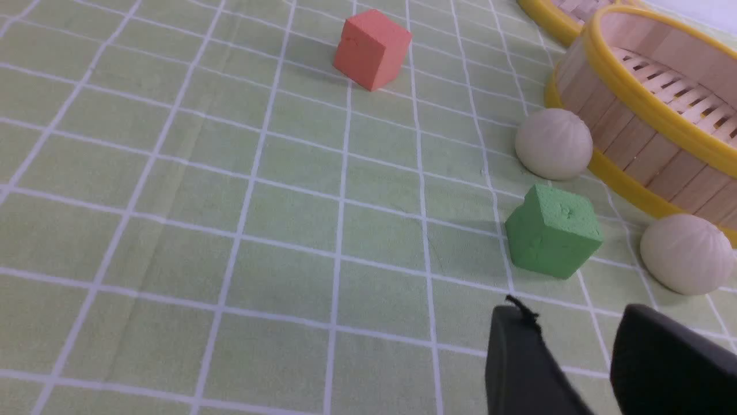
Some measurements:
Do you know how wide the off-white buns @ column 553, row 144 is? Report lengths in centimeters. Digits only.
4.9
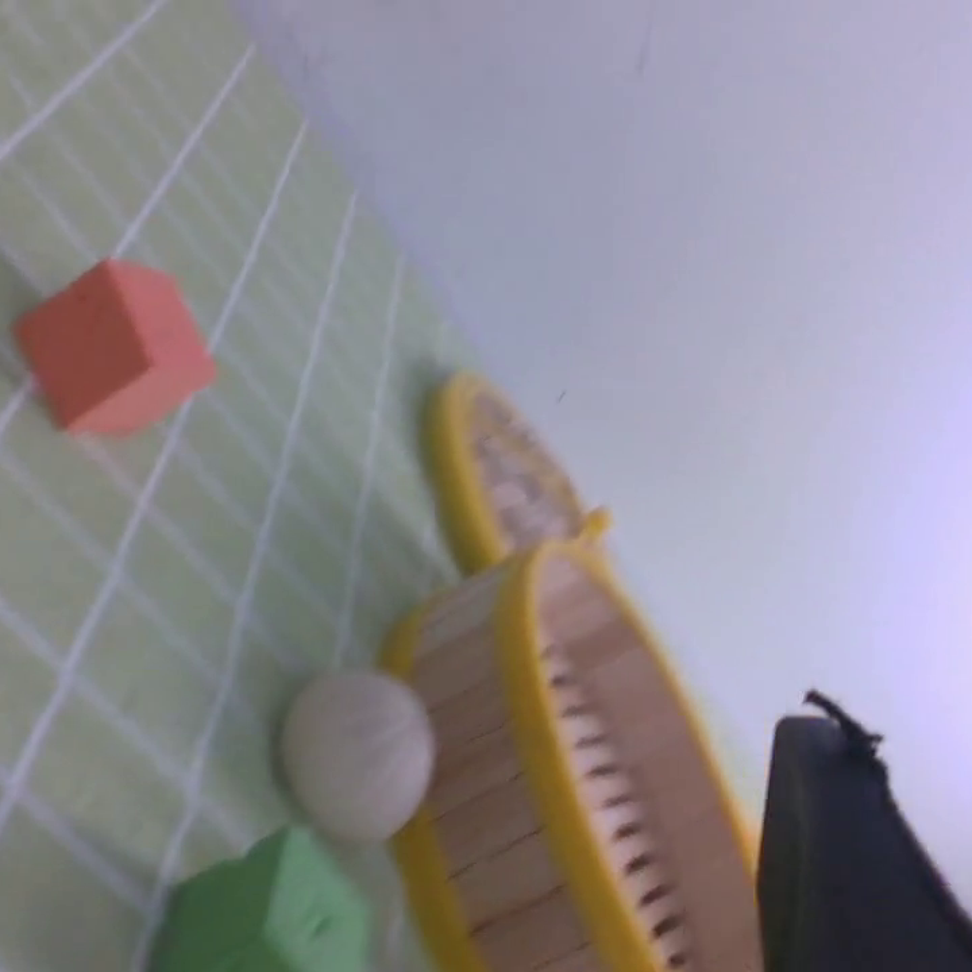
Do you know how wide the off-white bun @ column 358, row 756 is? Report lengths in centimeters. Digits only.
4.7
